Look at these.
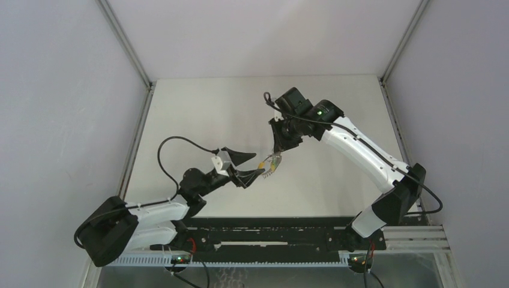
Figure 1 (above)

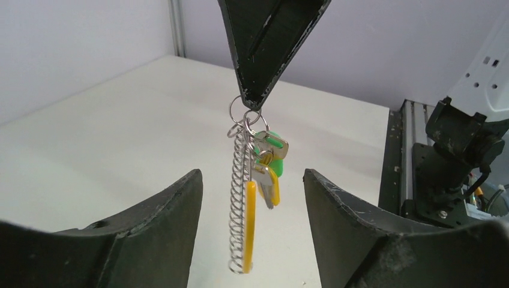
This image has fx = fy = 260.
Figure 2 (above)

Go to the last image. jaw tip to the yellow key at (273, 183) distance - 1.0 in
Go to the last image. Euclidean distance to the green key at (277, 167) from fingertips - 1.2 in
